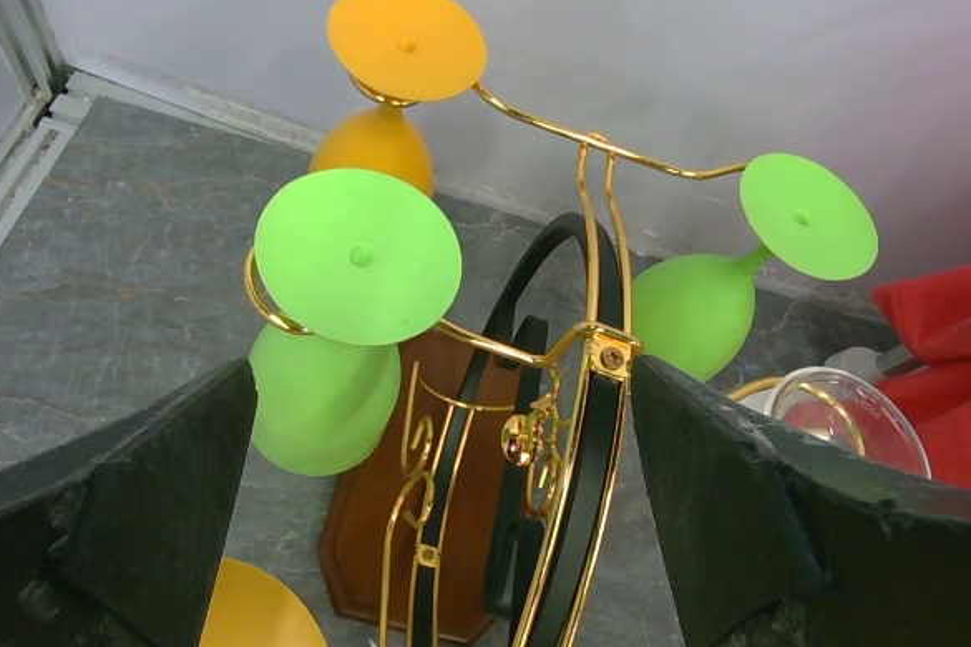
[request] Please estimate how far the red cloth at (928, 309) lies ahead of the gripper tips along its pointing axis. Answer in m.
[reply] 0.177 meters
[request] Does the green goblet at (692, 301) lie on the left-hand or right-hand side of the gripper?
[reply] Right
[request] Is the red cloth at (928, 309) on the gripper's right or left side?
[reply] Right
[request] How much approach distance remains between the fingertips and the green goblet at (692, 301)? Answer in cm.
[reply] 15.2 centimeters
